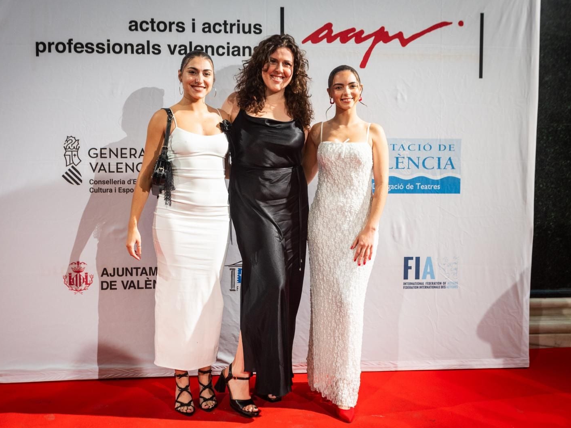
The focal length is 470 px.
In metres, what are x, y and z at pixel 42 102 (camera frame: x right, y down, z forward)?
(-1.59, -0.73, 3.02)

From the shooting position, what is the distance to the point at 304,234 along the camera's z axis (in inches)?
106

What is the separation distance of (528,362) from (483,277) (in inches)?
27.4

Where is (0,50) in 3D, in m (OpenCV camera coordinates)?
(-1.84, -1.05, 2.96)

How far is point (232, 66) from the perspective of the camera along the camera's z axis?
3.12 m

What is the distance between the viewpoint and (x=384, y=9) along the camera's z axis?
3.21 meters

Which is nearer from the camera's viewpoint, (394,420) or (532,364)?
(394,420)

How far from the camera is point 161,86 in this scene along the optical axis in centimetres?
309

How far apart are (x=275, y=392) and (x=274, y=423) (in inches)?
6.3

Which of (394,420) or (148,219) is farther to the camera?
(148,219)

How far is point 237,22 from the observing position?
10.2 ft

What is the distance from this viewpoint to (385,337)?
11.0 ft

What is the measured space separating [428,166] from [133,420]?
2.46 meters

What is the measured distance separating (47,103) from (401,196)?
246 centimetres

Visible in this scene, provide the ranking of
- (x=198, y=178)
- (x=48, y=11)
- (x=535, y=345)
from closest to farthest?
(x=198, y=178) < (x=48, y=11) < (x=535, y=345)

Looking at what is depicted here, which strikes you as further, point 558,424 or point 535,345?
point 535,345

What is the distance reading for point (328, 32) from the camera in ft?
10.4

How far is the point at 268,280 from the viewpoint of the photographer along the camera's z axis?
254 centimetres

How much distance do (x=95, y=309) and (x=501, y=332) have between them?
2884mm

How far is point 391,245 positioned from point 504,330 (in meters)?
1.06

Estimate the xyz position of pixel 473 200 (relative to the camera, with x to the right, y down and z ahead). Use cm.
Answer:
(134, -9, 335)

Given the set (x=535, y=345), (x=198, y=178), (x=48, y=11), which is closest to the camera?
(x=198, y=178)

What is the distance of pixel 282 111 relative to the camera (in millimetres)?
2648
